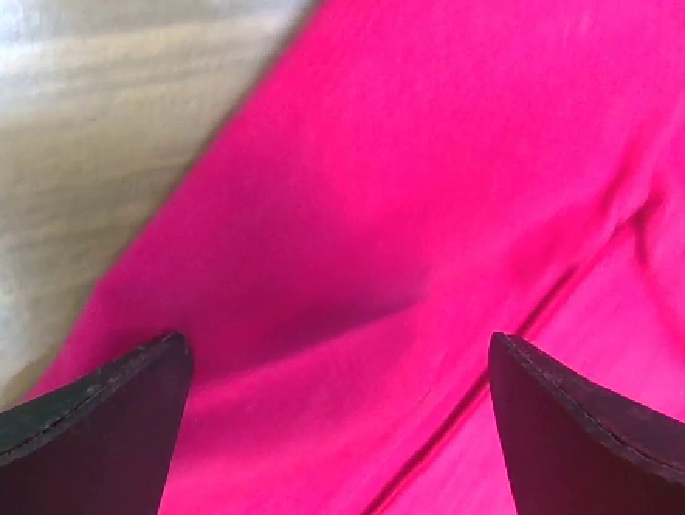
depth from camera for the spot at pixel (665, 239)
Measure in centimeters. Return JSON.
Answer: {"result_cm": 19}
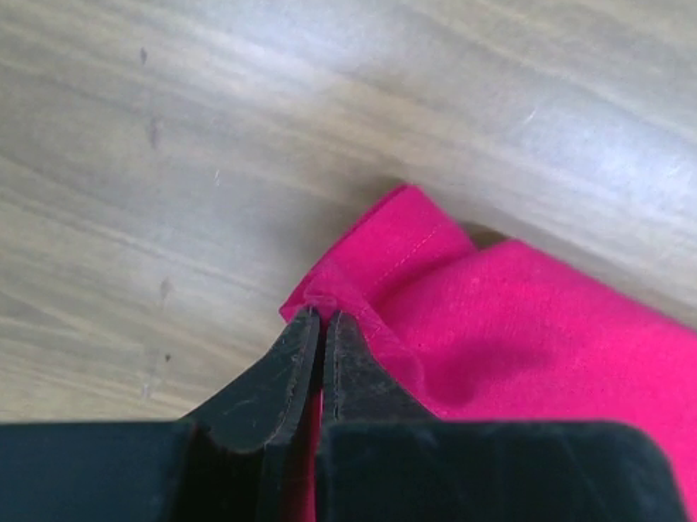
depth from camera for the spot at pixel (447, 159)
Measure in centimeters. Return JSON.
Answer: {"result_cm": 20}
